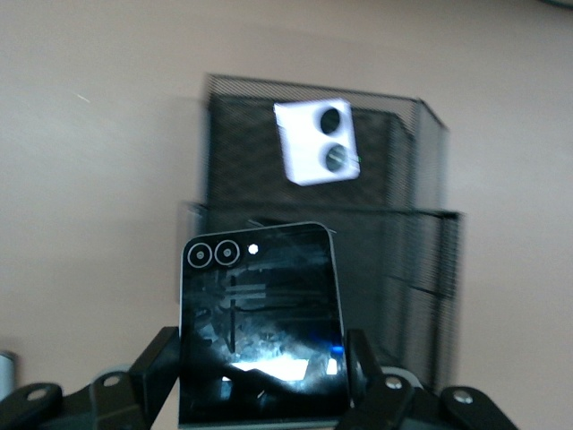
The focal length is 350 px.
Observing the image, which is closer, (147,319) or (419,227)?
(419,227)

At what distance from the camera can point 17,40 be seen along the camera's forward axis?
0.388 m

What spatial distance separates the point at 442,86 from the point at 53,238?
54.4 centimetres

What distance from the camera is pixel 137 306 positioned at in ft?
1.377

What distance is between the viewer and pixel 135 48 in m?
0.411

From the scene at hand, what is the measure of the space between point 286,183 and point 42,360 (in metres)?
0.359

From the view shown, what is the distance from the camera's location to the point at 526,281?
0.527 m

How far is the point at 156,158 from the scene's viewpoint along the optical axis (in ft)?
1.374

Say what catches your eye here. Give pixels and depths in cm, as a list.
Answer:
- lilac-white phone (315,141): 36.9 cm
- small squarish black phone (260,313): 15.3 cm

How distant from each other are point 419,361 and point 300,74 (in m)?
0.375

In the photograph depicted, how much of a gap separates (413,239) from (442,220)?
6.3 centimetres

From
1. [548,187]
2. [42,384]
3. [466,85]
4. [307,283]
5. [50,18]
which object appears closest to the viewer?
[42,384]

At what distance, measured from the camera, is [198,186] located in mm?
429

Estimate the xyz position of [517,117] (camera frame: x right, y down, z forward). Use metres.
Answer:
(0.344, -0.148, 0.515)

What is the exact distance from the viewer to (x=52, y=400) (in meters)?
0.100

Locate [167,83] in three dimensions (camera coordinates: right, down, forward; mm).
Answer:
(-147, -161, 419)

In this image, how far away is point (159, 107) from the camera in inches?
16.45

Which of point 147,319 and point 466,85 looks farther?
point 466,85
